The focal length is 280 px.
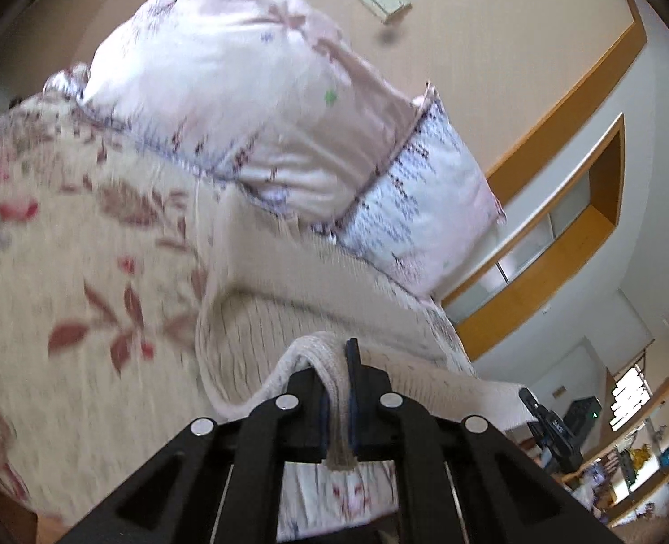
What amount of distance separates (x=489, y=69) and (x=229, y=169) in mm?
660

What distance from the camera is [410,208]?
576 mm

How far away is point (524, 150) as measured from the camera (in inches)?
25.27

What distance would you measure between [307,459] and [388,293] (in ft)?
1.828

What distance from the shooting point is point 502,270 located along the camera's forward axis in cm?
166.7

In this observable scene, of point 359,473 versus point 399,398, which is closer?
point 399,398

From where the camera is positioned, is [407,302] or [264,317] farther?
[407,302]

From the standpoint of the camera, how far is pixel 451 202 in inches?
23.52

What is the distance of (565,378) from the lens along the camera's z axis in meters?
3.482

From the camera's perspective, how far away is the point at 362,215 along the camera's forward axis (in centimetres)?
56.0

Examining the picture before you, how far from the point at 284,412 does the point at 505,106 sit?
836 mm

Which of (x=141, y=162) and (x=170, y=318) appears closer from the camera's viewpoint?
(x=170, y=318)

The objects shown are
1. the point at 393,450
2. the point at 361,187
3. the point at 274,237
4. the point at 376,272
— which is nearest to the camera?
the point at 393,450

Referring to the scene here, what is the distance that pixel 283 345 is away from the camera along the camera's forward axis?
25.1 cm

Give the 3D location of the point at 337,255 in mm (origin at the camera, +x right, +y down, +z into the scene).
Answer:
(6, -31, 520)

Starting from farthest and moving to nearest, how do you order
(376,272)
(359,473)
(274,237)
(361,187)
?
(376,272) → (361,187) → (274,237) → (359,473)

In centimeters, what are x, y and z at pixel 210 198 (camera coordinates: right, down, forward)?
(-17.2, -10.4, 34.7)

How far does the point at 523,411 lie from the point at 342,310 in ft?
1.117

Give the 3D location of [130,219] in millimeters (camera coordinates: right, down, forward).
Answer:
(-200, -53, 212)

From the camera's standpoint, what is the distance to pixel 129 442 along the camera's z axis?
0.102 m

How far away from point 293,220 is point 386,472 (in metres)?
0.389

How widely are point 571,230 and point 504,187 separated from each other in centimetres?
138.9

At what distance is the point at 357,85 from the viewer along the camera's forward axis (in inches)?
14.63
